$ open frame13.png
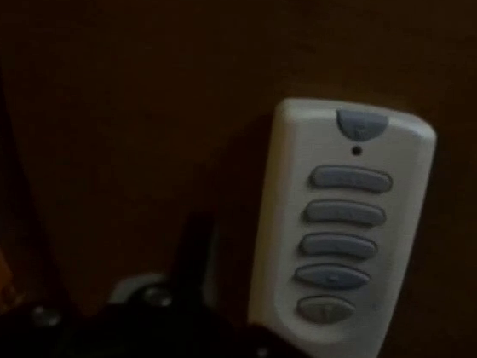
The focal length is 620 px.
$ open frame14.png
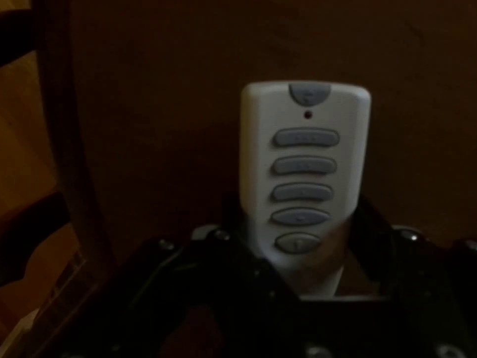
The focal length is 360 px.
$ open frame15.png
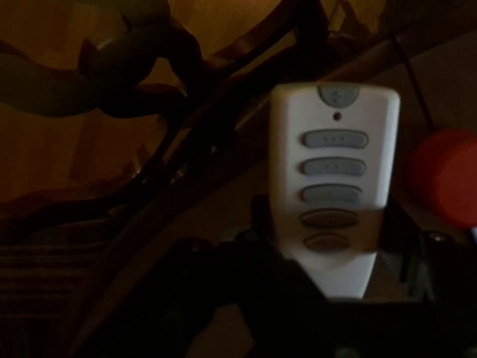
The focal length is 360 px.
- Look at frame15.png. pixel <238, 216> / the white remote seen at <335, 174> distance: 0.115 meters
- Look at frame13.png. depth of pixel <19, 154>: 0.205 meters
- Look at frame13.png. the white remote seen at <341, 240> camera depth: 0.197 meters
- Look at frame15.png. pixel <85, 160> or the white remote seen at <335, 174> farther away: pixel <85, 160>
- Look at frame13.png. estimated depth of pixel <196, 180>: 0.211 meters
